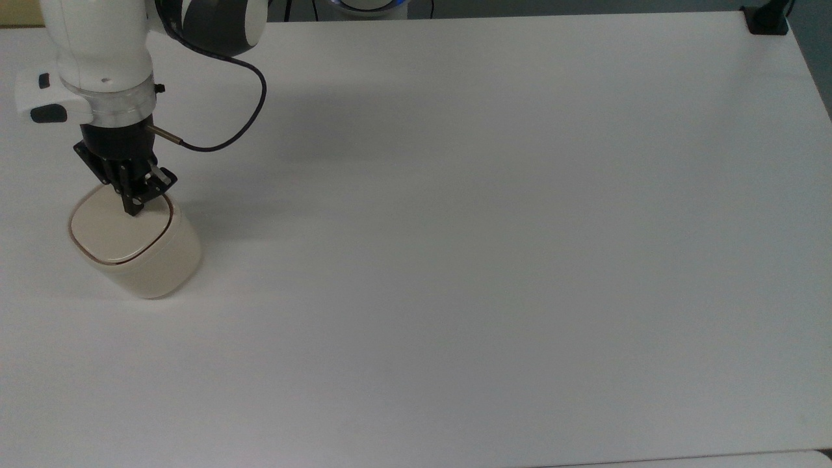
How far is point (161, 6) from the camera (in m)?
0.572
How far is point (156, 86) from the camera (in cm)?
63.0
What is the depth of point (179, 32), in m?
0.593
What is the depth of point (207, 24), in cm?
57.2
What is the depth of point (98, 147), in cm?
63.0
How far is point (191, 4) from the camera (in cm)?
56.6
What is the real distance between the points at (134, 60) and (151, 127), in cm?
10.4
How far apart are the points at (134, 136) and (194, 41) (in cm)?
12.4
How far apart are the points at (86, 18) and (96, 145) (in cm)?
16.6
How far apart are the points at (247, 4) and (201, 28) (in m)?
0.052
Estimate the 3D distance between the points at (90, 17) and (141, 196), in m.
0.259
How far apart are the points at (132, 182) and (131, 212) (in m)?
0.060
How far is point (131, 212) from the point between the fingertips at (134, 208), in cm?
1.5
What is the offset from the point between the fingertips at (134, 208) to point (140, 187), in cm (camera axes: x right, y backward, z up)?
2.8, 4.0, 2.5
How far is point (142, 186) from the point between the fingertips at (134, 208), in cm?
5.6
